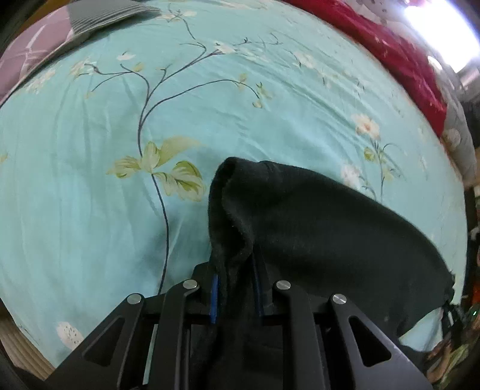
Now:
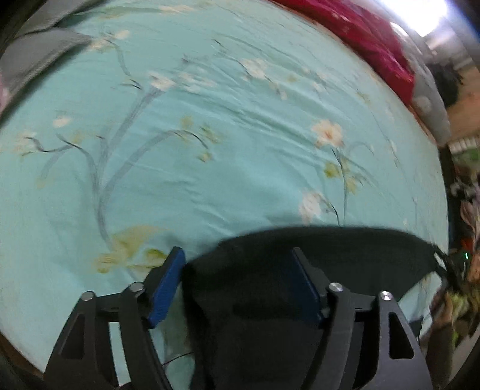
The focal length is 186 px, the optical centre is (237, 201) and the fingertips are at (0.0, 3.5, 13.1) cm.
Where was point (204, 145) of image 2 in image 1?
[257, 96]
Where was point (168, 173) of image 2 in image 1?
[220, 105]
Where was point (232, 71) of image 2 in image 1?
[285, 56]
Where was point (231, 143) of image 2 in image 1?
[282, 102]
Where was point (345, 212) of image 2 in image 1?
[381, 196]
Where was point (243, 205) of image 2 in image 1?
[289, 152]
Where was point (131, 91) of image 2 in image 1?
[195, 47]
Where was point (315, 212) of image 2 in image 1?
[355, 183]
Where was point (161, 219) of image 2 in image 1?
[205, 138]
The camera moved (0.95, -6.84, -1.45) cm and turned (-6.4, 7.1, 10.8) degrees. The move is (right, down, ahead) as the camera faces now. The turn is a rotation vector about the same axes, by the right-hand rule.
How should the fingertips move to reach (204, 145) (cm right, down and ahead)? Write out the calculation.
Match in image 1: (257, 96)
Lens distortion: too large to triangulate
Depth by eye ≈ 15.9 cm
Right of the camera ≈ -2.9 cm
Down from the camera ≈ -5.0 cm
From the fingertips = (right, down, depth) - fingertips = (-2.9, -5.0, 15.9) - (0.0, 3.5, 13.1) = (-2.9, -8.5, 2.8) cm
Is that point where the fingertips would close? no
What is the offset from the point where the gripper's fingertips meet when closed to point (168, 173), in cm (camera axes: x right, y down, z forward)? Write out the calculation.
Match in image 1: (220, 105)
Lens distortion: too large to triangulate
Depth by eye ≈ 14.5 cm
Right of the camera ≈ -5.7 cm
Down from the camera ≈ -2.3 cm
From the fingertips = (right, down, depth) - fingertips = (-5.7, -2.3, 14.5) - (0.0, 3.5, 13.1) = (-5.7, -5.8, 1.4) cm
Is that point where the fingertips would close? no
